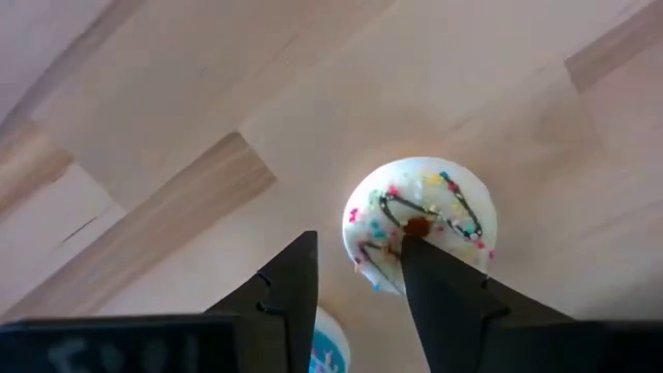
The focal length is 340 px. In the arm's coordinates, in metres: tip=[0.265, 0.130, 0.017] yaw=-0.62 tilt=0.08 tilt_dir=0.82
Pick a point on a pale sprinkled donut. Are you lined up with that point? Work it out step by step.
Pale sprinkled donut: pixel (419, 224)
Spot straight below the gripper: (363, 243)
Gap right in the image ≈ 0.018 m
Gap up in the image ≈ 0.008 m
Image right, in the arm's axes = (cos(yaw), sin(yaw)) = (cos(-0.62), sin(-0.62)) = (0.814, -0.581)
Image up, in the arm's axes = (-sin(yaw), cos(yaw)) = (0.581, 0.814)
Move = gap right × image right + gap up × image up = 0.018 × (0.814, -0.581) + 0.008 × (0.581, 0.814) = (0.019, -0.004) m
Target = tip + move = (0.265, 0.130) + (0.019, -0.004) = (0.284, 0.126) m
Distance to move = √(0.019² + (-0.004)²) = 0.019 m
Lined up (within 0.02 m)? 0.019 < 0.02, so yes
